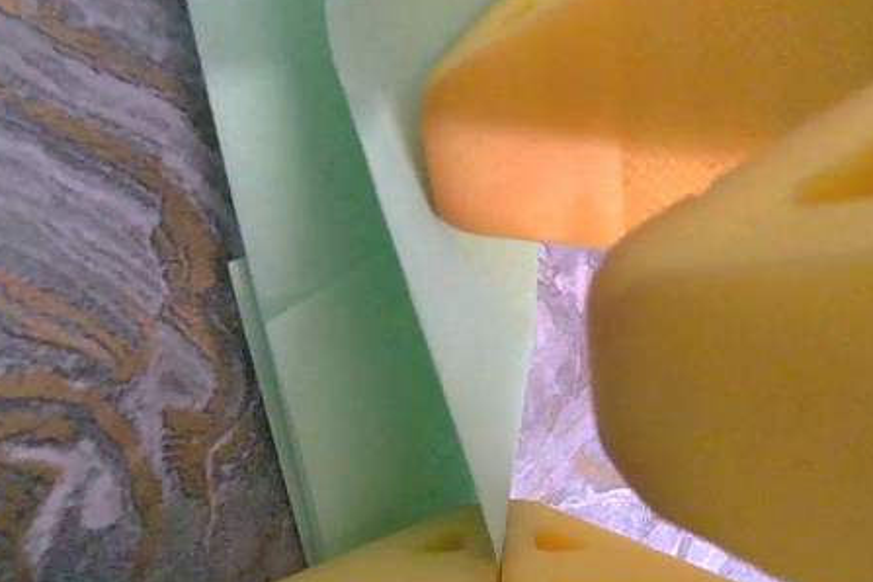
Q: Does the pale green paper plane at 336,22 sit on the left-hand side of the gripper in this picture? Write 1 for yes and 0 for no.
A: 1
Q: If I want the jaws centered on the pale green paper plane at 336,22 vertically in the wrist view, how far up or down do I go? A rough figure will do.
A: up by 6 centimetres
